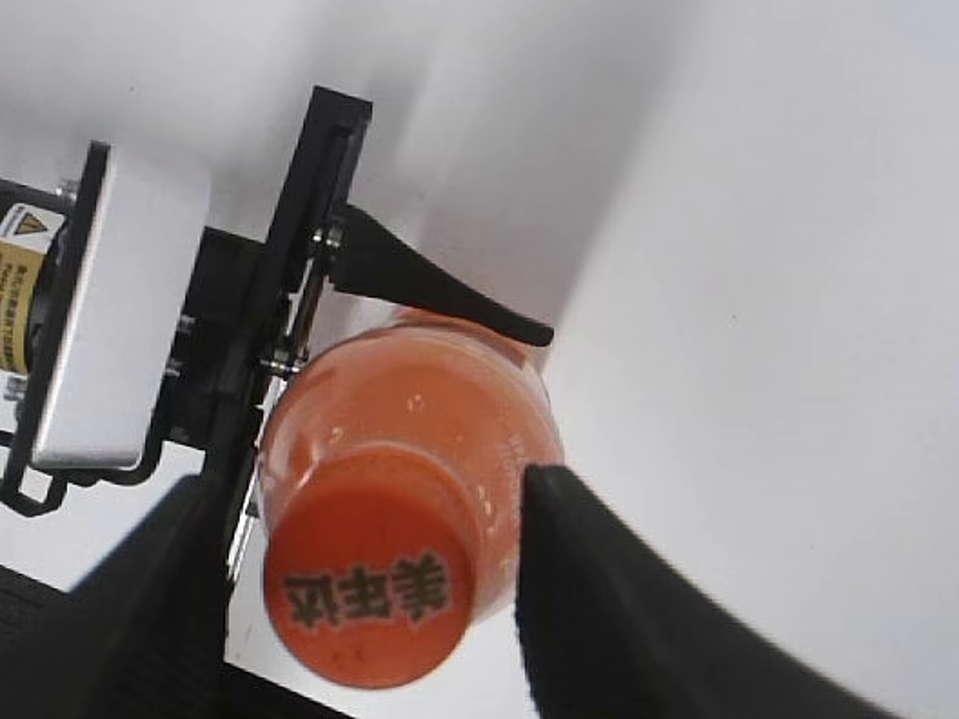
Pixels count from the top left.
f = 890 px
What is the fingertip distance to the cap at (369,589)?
approx. 7mm
